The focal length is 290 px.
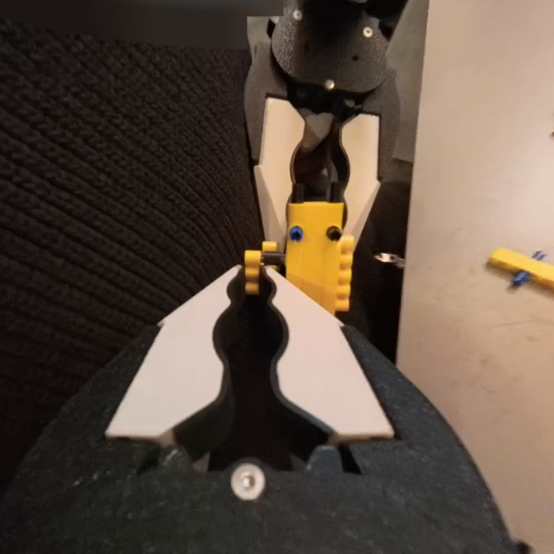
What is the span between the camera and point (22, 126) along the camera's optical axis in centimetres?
7.9

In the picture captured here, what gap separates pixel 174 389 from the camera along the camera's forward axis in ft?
0.23

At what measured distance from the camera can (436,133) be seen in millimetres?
268

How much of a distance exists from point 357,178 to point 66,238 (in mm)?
157

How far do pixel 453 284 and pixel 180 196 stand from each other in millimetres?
179

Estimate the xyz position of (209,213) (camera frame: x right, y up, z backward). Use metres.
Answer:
(-0.032, 0.029, -0.135)

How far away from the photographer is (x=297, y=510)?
1.81 inches

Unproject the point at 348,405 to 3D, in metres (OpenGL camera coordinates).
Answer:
(0.017, -0.032, -0.070)

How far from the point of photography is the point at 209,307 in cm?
10.2

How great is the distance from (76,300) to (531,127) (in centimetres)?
31.1

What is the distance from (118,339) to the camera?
0.326 ft

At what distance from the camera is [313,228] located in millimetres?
139

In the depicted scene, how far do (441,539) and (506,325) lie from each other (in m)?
0.17

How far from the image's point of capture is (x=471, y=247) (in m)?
0.21

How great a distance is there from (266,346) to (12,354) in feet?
0.42

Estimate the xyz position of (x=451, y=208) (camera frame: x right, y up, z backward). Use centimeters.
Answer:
(12.6, 4.8, -22.9)

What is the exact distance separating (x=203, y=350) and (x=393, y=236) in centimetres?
20.5

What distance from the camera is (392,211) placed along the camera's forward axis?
0.26m
